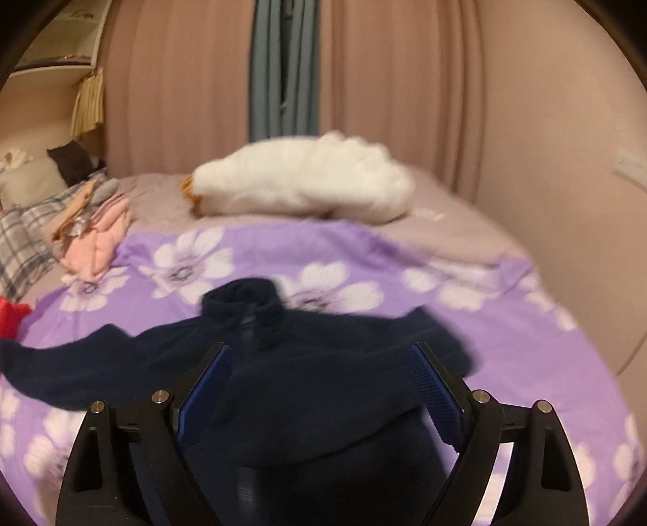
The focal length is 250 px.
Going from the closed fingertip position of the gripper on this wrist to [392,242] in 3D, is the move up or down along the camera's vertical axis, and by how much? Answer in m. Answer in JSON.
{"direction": "up", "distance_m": 0.108}

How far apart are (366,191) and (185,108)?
44.82 inches

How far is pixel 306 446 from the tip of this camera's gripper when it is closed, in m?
0.137

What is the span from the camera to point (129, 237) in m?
0.513

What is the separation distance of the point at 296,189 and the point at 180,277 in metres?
0.308

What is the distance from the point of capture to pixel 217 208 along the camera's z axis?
0.579 meters

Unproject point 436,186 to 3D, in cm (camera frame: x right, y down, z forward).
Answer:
(41.9, -34.6, 81.7)

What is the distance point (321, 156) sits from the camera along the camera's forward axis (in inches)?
19.88

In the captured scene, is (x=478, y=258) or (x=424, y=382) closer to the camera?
(x=424, y=382)

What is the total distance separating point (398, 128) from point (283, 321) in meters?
1.116

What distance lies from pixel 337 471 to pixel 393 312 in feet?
0.865

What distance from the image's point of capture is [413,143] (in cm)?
104.7

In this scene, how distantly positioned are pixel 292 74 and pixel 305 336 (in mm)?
1139

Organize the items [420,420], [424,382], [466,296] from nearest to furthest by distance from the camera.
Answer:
[424,382], [420,420], [466,296]

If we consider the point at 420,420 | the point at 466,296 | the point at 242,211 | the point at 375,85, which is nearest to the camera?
the point at 420,420

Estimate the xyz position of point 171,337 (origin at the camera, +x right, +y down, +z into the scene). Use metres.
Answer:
(-0.226, 0.086, 0.312)

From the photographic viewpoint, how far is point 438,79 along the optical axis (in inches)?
32.87

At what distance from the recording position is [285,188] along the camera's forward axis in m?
0.503

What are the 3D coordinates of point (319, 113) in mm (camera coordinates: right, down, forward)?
(-21, -766, 970)

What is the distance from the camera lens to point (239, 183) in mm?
522

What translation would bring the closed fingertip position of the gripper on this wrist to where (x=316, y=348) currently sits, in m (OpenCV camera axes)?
(-0.011, 0.055, 0.190)

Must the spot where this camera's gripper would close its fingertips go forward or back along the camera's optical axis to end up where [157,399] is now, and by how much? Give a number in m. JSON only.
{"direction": "back", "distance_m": 0.065}

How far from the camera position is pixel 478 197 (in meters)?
1.146

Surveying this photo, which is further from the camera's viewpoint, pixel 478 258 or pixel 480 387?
pixel 478 258

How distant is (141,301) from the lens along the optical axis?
0.398m

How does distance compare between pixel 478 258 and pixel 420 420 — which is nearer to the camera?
pixel 420 420

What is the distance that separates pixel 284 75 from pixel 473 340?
4.083 feet
